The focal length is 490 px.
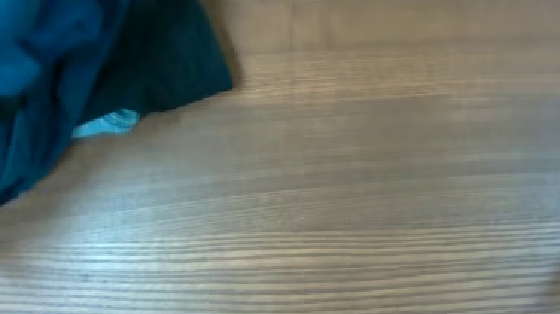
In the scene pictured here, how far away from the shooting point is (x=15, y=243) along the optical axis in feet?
1.406

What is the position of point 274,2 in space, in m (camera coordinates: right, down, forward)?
(-0.004, -0.150, 0.475)

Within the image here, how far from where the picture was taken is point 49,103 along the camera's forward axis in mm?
382

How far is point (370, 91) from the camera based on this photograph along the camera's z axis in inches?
17.94

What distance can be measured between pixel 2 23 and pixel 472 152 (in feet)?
1.248

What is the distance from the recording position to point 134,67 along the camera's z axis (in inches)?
15.92

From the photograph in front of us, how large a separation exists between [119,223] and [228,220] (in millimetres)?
95

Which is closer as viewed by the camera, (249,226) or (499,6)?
(249,226)

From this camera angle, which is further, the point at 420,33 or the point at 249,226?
the point at 420,33

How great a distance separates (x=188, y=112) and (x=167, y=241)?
4.69 inches

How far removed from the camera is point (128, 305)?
16.41 inches

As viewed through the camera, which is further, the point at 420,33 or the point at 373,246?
the point at 420,33

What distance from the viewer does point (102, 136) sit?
0.448 m

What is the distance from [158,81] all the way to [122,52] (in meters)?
0.036

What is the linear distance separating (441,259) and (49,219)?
34.9cm

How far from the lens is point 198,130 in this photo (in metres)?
0.449

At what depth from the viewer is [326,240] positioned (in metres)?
0.427

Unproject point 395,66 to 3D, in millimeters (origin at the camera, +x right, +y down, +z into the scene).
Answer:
(111, -87, 461)

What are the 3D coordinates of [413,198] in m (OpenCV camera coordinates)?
(0.122, 0.038, 0.434)

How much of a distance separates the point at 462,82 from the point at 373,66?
8.7 centimetres

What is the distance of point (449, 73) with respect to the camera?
459 mm
